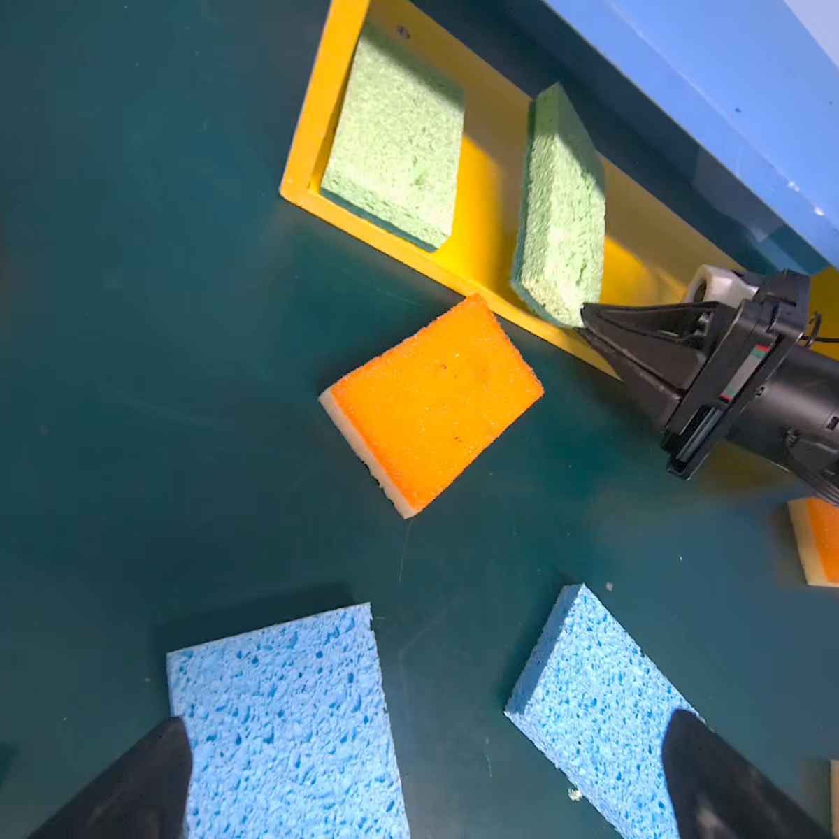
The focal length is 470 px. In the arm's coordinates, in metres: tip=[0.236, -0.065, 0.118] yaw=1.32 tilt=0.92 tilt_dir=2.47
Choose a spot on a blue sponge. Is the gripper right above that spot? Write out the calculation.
Blue sponge: at (281, 719)
Going straight down, the gripper lands at: (299, 687)
Error right in the image ≈ -0.006 m
Error up in the image ≈ -0.010 m
Image right, in the arm's axes = (cos(yaw), sin(yaw)) = (cos(1.32), sin(1.32)) = (0.248, 0.969)
Image up, in the arm's axes = (-sin(yaw), cos(yaw)) = (-0.969, 0.248)
Move = error right * image right + error up * image up = -0.006 * (0.248, 0.969) + (-0.010) * (-0.969, 0.248) = (0.008, -0.008) m
New position = tip + move = (0.236, -0.065) + (0.008, -0.008) = (0.244, -0.073) m
Distance to move = sqrt(0.008^2 + (-0.008)^2) = 0.011 m
Lined up (within 0.02 m)? 0.011 < 0.02, so yes
